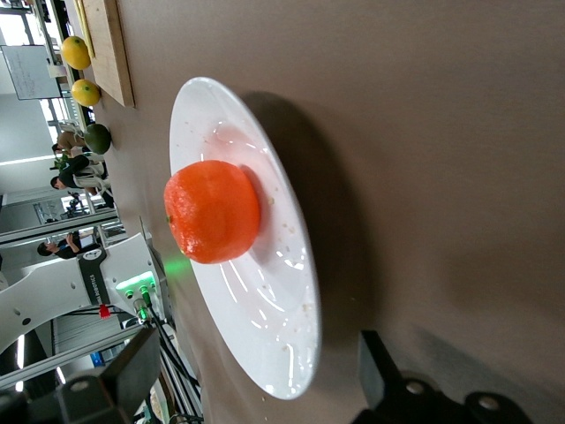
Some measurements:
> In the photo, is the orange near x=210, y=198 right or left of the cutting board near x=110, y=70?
right
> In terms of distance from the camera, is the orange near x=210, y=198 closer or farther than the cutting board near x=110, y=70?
closer
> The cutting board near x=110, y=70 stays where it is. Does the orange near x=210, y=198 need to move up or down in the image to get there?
up
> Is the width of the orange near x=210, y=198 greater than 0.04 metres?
yes
